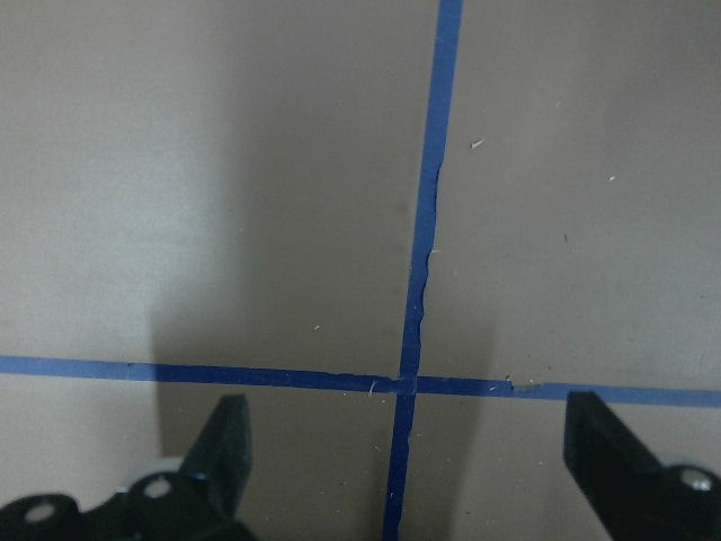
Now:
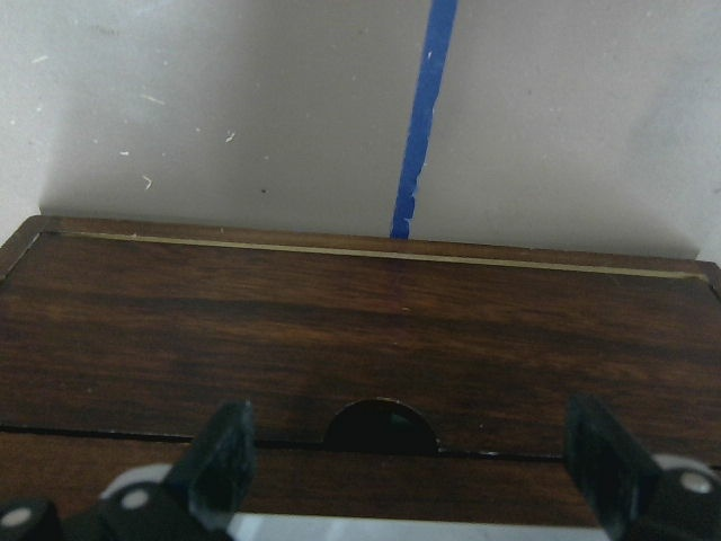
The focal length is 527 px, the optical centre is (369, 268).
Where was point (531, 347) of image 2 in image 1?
out of view
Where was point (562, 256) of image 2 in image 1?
out of view
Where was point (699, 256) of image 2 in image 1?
out of view
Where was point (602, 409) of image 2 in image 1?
on the gripper
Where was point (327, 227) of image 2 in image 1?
out of view
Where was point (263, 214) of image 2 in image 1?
out of view
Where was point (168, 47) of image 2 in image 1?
hidden
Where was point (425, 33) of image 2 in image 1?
[387, 478]
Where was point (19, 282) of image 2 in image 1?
out of view
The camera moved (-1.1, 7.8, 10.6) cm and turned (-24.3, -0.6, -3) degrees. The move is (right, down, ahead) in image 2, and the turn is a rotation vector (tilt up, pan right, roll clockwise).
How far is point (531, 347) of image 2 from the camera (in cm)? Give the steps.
Match in image 1: out of view, so can't triangulate
Depth ≈ 22.7 cm
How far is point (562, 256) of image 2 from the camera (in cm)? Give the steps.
Match in image 1: out of view, so can't triangulate
Depth ≈ 27.2 cm
